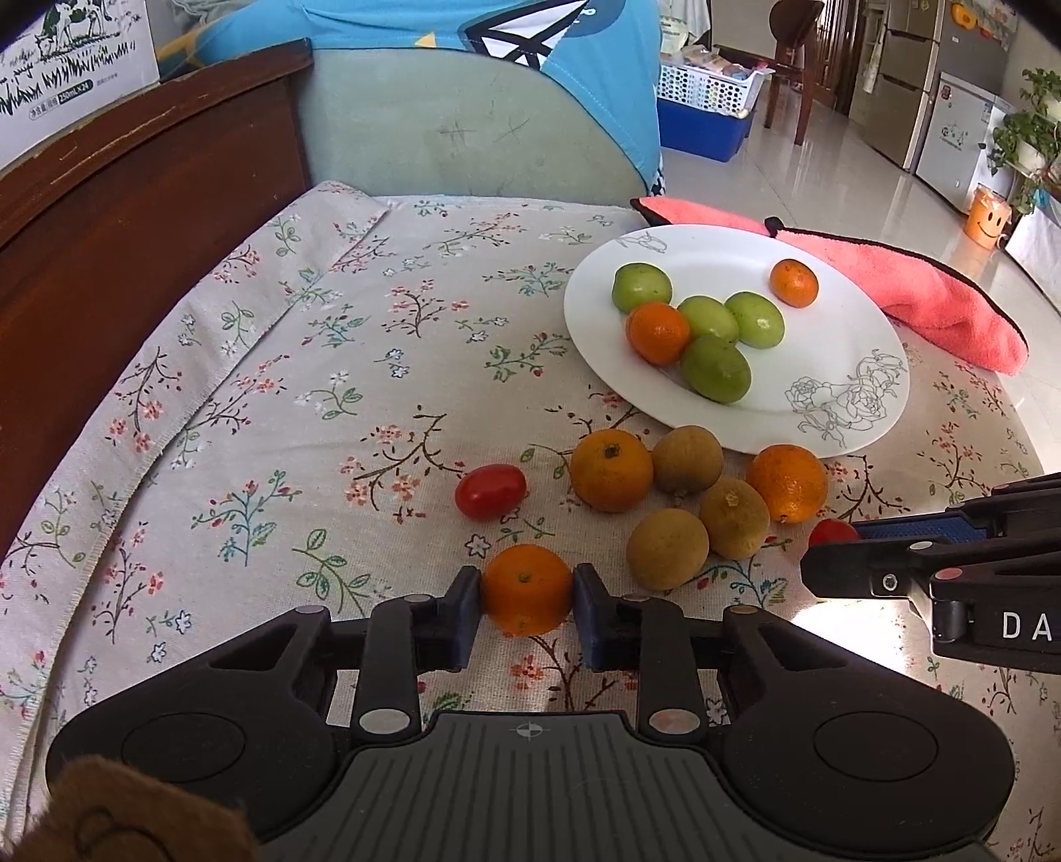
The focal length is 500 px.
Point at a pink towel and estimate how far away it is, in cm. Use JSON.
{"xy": [929, 299], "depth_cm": 26.0}
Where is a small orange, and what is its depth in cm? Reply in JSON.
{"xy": [526, 587], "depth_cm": 13.7}
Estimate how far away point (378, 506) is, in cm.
19.4
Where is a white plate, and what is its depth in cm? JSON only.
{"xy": [843, 345], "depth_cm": 24.5}
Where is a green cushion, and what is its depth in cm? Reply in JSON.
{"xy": [465, 133], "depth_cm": 35.3}
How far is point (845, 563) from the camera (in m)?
0.121
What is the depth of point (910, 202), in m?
1.523
